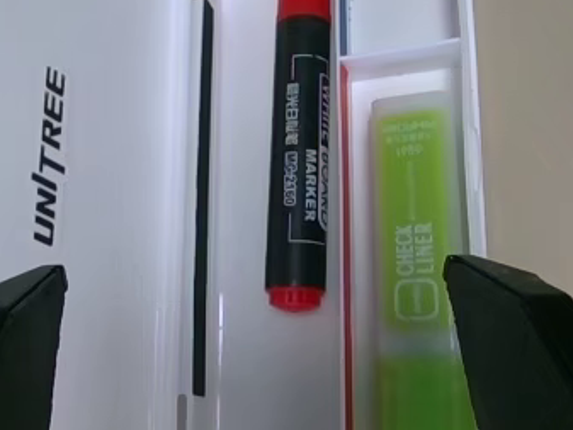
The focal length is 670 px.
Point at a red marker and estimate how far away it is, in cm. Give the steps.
Location: (301, 60)
Opposite edges: (272, 122), (328, 123)
Size in the image = sqrt((328 - 272)^2 + (123 - 122)^2) = 56 px
Actual size: about 1.7 cm
Distance = focal length * actual size / size in the image = 670 * 1.7 / 56 = 20.3 cm
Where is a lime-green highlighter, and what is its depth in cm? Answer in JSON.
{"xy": [427, 418], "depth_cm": 17.9}
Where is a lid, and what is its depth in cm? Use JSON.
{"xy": [56, 128], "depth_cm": 19.7}
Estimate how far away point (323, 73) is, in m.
0.21
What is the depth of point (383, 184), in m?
0.20
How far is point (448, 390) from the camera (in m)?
0.18
